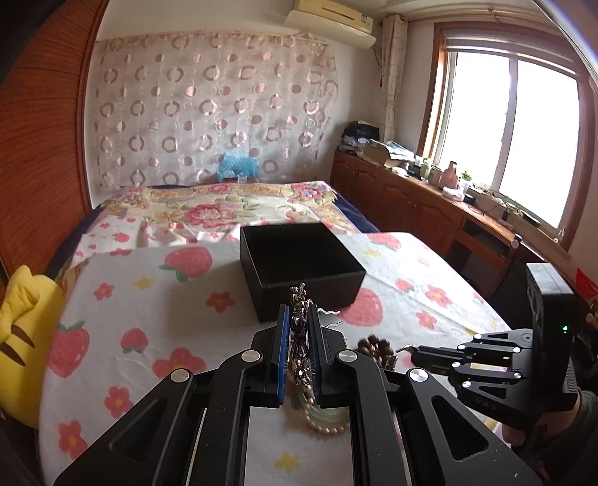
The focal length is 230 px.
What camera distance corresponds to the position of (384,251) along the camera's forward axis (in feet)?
1.393

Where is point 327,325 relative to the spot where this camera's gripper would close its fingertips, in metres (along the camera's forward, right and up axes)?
(0.129, 0.035, -0.048)

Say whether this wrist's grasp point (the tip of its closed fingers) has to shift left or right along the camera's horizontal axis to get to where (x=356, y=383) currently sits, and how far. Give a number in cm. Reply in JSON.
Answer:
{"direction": "right", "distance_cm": 1.8}

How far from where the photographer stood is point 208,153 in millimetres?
1797

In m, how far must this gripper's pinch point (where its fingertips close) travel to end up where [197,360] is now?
0.137

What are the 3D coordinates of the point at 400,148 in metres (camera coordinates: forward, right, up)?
(1.668, 0.867, 0.898)

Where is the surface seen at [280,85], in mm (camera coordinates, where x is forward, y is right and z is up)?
(1643, -165, 1506)

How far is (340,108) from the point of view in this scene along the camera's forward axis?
195.1 centimetres

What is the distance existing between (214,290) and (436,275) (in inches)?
15.25

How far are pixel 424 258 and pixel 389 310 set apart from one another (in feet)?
0.663

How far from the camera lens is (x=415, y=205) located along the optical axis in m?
1.419

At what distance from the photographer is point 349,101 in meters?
1.936

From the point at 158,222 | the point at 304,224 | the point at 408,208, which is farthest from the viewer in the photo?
the point at 408,208

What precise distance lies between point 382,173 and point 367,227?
76.0 centimetres

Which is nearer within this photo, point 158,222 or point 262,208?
point 158,222

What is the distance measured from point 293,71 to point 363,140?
94.8cm

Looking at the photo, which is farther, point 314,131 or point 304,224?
point 314,131

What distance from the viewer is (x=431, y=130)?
156.6 cm

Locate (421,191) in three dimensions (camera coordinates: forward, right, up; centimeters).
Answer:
(134.9, 82.7, 42.3)

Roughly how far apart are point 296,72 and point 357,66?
0.698 m

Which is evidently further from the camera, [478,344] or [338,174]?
[338,174]

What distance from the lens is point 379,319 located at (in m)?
0.277

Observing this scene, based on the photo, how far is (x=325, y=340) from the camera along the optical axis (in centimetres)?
8.6

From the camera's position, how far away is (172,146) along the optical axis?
161.0 cm

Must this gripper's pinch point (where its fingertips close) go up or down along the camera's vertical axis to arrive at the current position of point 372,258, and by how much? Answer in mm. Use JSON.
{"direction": "up", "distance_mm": 27}

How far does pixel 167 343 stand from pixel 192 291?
85mm

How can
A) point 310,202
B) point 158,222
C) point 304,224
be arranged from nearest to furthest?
point 304,224
point 158,222
point 310,202
